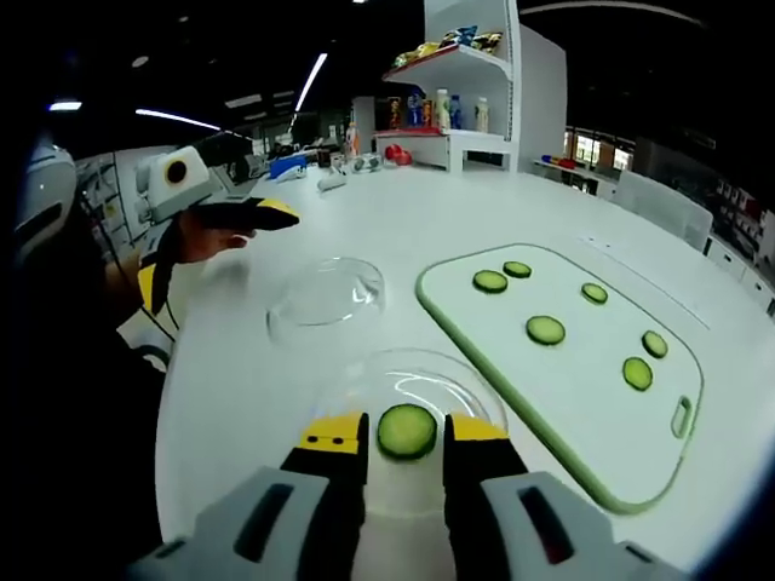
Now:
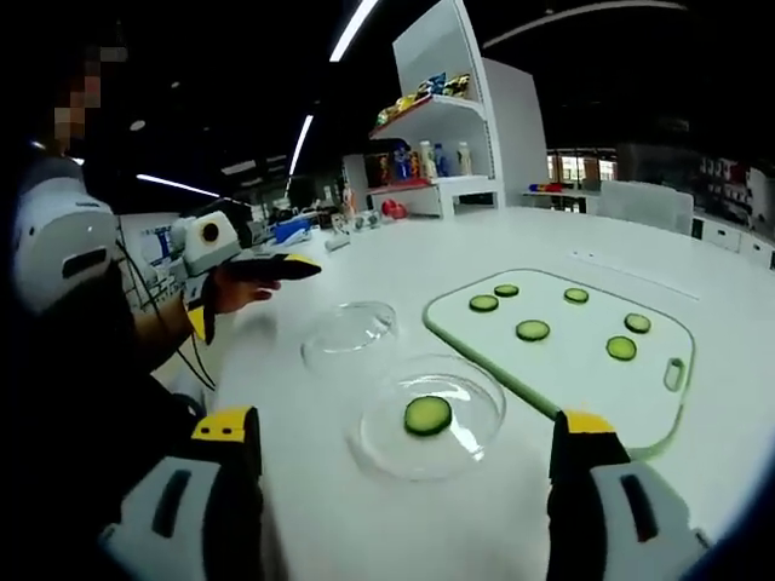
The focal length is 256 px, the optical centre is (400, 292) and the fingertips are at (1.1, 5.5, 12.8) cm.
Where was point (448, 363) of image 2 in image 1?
[440, 358]
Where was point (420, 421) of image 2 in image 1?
[398, 439]
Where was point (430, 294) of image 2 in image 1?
[427, 259]
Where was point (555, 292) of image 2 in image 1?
[572, 283]
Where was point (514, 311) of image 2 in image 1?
[524, 299]
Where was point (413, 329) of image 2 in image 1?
[402, 302]
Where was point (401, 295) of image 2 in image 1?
[393, 255]
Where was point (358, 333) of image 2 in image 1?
[338, 299]
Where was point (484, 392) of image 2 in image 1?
[480, 408]
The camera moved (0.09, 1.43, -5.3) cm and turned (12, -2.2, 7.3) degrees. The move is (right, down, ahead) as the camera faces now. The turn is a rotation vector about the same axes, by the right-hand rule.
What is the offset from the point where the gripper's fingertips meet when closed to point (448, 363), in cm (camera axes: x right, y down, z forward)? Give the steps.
In image 1: (440, 358)
Lens distortion: small
Corrected for the turn = (440, 358) rotated by (-12, 2.2, -7.3) degrees = (466, 413)
Parallax in y = 413 − 363 = 50 px
Pixels from centre = 413 − 292 = 121 px
Depth = (focal length × move down − pixels from centre × move ahead) / parallax = (256 × 1.43 − 121 × (-5.3)) / 50 = (366.08 − (-641.3)) / 50 = 1007.38 / 50 = 20.1 cm
Right of the camera ≈ 3.9 cm
Down from the camera ≈ 5.9 cm
Offset = (right, down, depth) − fingertips = (3.9, 5.9, 20.1) − (1.1, 5.5, 12.8) = (2.8, 0.4, 7.3) cm
Is that point where the fingertips would close? no
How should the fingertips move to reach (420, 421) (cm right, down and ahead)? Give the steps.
In image 1: (398, 439)
Lens distortion: large, but it has little effect on this depth
Corrected for the turn = (398, 439) rotated by (-12, 2.2, -7.3) degrees = (434, 520)
Parallax in y = 520 − 421 = 99 px
Pixels from centre = 520 − 292 = 228 px
Depth = (focal length × move down − pixels from centre × move ahead) / parallax = (256 × 1.43 − 228 × (-5.3)) / 99 = (366.08 − (-1208.4)) / 99 = 1574.48 / 99 = 15.9 cm
Right of the camera ≈ 1.4 cm
Down from the camera ≈ 8.8 cm
Offset = (right, down, depth) − fingertips = (1.4, 8.8, 15.9) − (1.1, 5.5, 12.8) = (0.3, 3.3, 3.1) cm
Is that point where the fingertips would close? no
